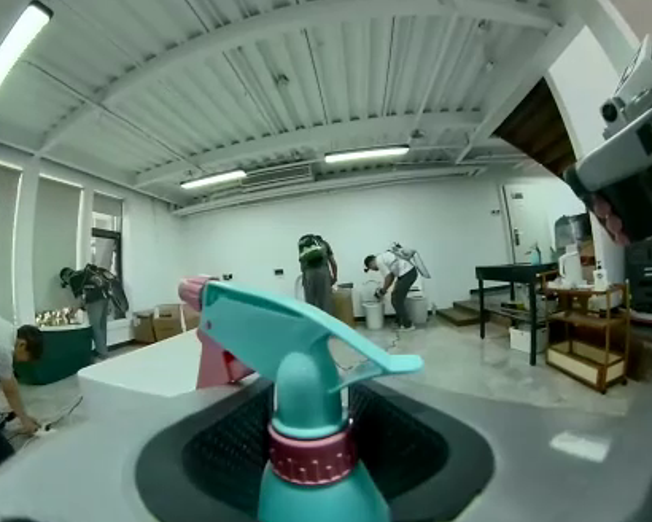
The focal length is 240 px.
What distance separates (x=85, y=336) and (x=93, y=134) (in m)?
2.51

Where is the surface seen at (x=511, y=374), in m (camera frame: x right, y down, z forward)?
(1.564, 0.934, 1.653)

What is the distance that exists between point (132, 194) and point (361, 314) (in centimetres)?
481.4

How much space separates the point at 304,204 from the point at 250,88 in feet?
8.31

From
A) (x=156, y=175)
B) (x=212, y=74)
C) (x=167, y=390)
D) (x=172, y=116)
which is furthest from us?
(x=156, y=175)

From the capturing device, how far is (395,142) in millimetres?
3569

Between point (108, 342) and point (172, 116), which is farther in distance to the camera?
point (108, 342)

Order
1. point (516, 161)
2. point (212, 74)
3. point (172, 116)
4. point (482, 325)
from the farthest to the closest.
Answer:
point (516, 161)
point (482, 325)
point (172, 116)
point (212, 74)

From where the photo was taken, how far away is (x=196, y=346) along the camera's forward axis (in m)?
1.35

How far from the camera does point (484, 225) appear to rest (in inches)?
168.12

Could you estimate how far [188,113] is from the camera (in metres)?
2.27

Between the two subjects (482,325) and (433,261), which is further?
(433,261)

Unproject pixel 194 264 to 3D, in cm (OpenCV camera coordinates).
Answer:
(-277.5, 8.0, 464.5)

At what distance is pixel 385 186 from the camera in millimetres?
4414

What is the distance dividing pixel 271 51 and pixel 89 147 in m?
2.77

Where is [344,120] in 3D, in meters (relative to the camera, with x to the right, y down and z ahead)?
(0.266, -1.859, 2.924)

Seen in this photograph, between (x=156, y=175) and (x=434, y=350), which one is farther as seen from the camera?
(x=156, y=175)

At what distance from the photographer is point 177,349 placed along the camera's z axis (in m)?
1.27

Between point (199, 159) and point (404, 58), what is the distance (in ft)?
9.78

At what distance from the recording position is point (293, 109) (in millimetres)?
2578

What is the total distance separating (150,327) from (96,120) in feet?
9.74

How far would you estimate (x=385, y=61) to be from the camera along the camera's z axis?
194.8 centimetres

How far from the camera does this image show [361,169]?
4359mm
